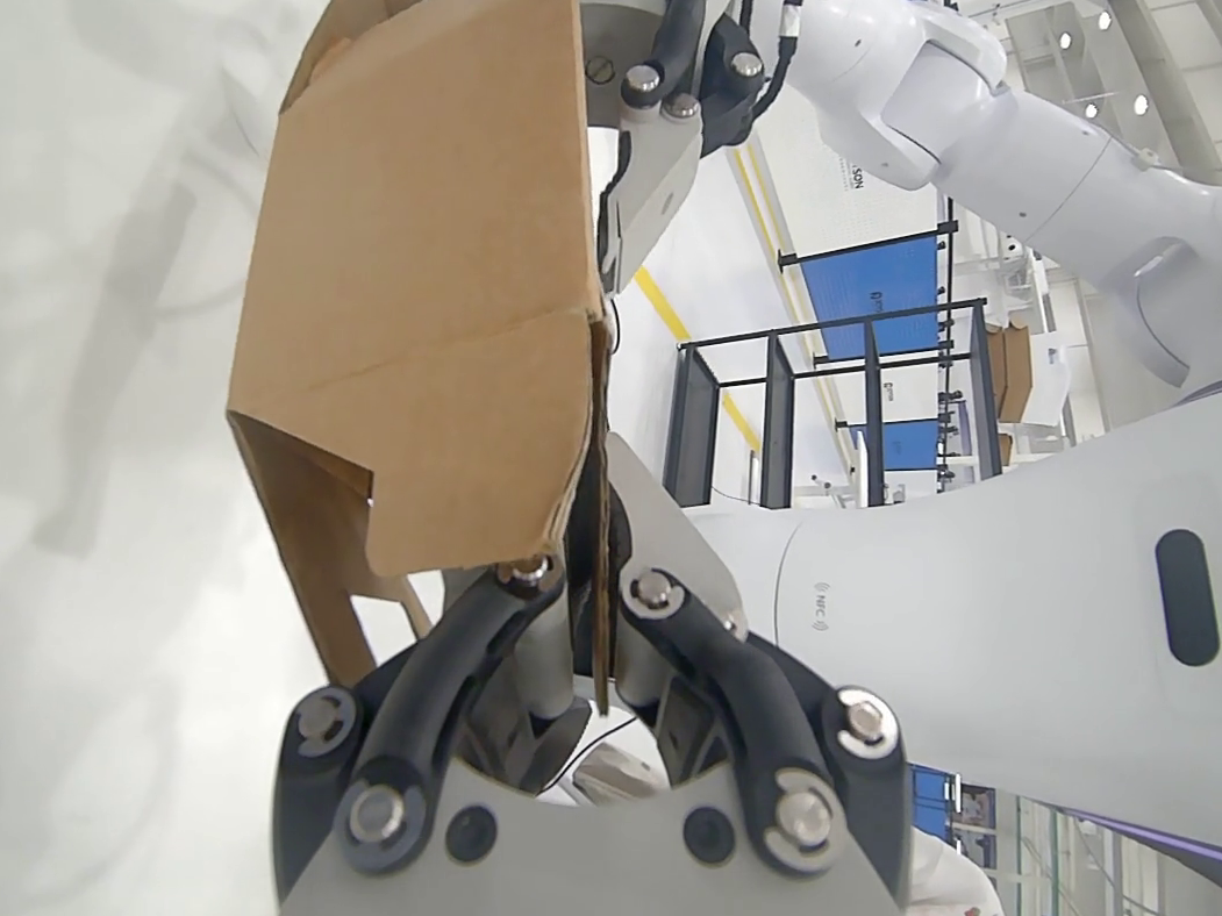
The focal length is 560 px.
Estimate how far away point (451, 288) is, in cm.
9.9
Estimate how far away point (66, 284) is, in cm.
19.2
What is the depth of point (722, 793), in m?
0.061
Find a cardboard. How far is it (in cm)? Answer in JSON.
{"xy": [1010, 362], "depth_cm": 170.1}
